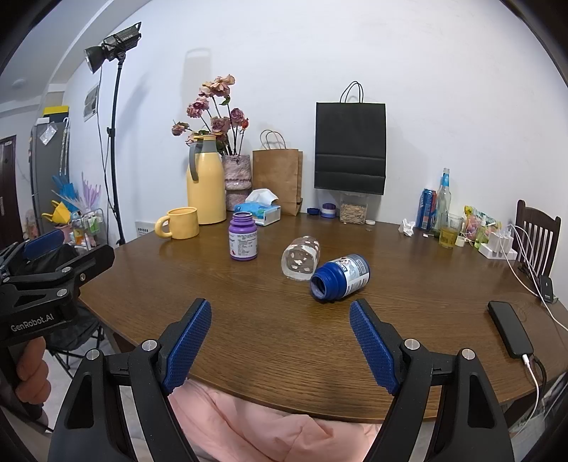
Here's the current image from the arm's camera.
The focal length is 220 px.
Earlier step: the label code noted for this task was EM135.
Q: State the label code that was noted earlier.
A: The label code noted earlier was EM135.
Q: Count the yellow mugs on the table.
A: One yellow mug
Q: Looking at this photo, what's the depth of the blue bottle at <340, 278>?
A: 32.1 cm
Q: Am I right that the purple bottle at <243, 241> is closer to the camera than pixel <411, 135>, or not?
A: yes
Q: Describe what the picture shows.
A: A brown wooden table holds a yellow mug, a yellow jug, several bottles, paper bags and a vase of flowers, with black and blue gripper fingers in the foreground.
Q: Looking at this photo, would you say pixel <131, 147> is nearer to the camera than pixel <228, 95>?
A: no
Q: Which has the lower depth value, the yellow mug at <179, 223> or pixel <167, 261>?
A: pixel <167, 261>
